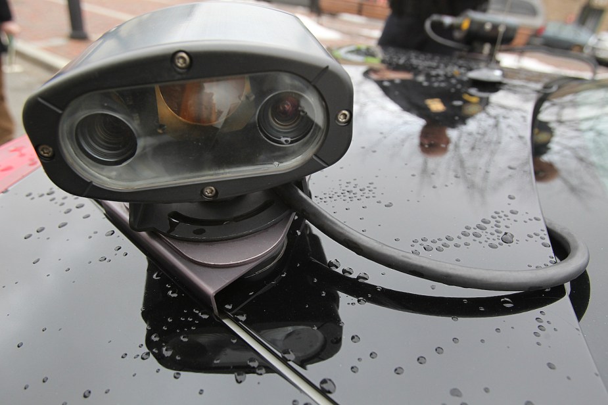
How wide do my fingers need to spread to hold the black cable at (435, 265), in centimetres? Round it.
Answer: approximately 1cm
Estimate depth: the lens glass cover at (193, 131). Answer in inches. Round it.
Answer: approximately 12in
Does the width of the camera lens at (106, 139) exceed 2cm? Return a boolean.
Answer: true
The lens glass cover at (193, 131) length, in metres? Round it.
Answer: approximately 0.14m
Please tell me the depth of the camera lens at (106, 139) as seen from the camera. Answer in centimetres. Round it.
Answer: approximately 29cm
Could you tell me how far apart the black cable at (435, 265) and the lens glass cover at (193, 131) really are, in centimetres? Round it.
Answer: approximately 15cm
